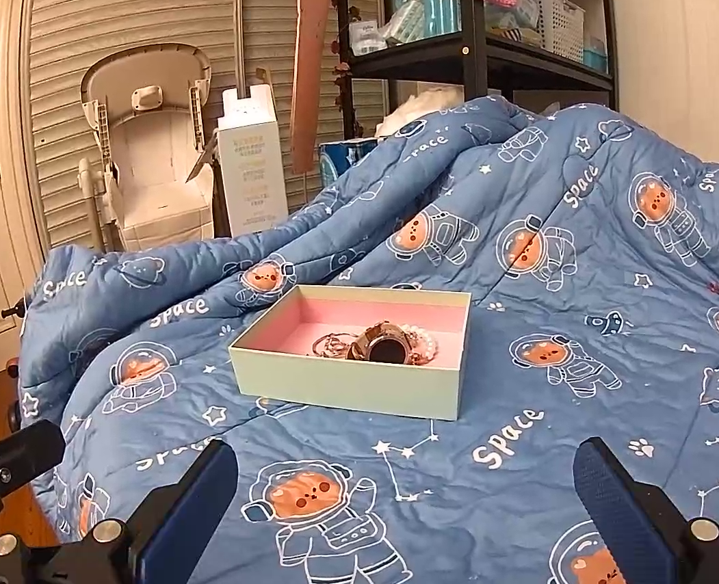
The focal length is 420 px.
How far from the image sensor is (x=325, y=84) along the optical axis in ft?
5.365

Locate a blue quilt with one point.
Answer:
(542,359)

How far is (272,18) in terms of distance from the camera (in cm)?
149.6

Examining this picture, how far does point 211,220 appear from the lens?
1.348 m

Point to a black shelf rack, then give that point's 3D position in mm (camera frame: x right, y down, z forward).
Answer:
(473, 50), at (217, -498, 737)

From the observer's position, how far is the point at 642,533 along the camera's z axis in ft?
0.193

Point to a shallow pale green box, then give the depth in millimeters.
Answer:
(348, 381), 330 millimeters

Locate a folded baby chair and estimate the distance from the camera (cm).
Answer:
[151, 152], 134.7 cm

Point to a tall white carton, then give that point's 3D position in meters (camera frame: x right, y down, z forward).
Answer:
[253, 165], at (-0.200, -0.236, 0.744)

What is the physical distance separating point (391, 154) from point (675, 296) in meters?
0.469

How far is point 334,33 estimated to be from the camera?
1.117 meters

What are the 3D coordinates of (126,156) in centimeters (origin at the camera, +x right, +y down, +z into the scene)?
(-83.8, -49.1, 128.6)

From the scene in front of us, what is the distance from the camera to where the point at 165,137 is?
53.50 inches

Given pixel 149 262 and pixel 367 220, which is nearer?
pixel 149 262

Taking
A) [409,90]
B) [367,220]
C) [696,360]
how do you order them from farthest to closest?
1. [409,90]
2. [367,220]
3. [696,360]

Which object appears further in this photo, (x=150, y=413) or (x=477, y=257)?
(x=477, y=257)

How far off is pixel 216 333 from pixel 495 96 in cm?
66.8

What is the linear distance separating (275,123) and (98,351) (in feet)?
1.663

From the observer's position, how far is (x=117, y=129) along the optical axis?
3.991 ft

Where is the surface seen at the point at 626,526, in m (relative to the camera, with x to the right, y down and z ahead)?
(0.056, 0.050, 0.065)

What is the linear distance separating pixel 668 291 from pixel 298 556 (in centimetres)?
50.3

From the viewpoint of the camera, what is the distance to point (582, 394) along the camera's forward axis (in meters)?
0.314
